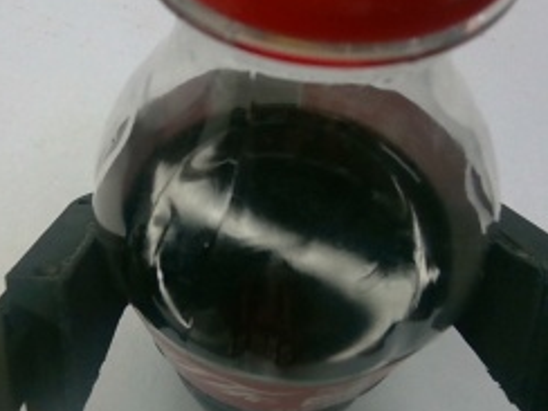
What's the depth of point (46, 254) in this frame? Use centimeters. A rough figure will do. 7
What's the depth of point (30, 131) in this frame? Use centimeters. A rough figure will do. 20
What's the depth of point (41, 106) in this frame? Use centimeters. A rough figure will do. 21
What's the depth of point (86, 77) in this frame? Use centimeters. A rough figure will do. 22
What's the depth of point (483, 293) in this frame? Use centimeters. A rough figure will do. 9
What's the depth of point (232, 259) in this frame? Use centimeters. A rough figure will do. 7
